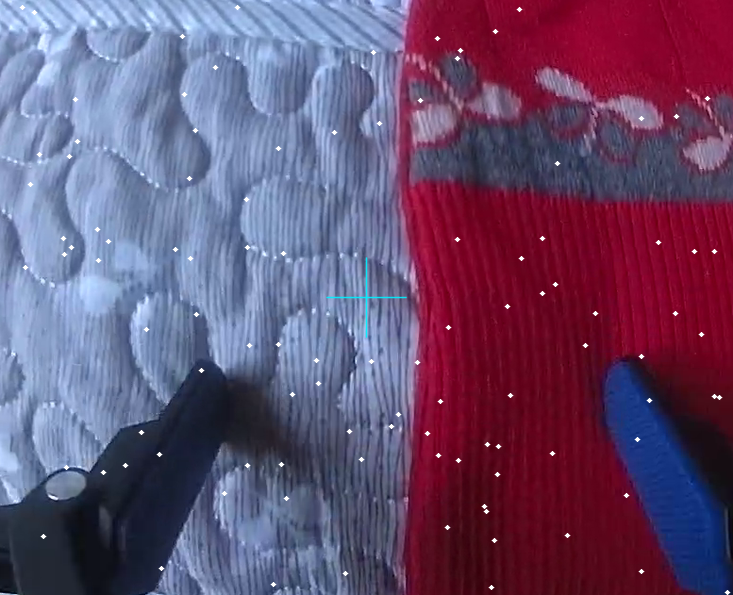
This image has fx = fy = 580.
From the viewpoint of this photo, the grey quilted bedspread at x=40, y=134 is 0.14 metres away.
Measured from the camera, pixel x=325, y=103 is 0.14 metres away.
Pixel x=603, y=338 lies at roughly 0.12 metres from the camera.
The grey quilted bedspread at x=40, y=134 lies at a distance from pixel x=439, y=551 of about 0.15 metres.
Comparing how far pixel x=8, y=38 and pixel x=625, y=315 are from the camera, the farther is pixel x=8, y=38.
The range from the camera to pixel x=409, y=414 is 0.12 metres.
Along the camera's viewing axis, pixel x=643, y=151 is 0.13 metres out.
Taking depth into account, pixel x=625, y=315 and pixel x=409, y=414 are 0.05 metres apart.
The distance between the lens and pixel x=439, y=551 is 0.11 metres.
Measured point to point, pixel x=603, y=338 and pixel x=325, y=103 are 0.09 metres apart.
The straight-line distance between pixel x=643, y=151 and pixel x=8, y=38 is 0.19 metres.
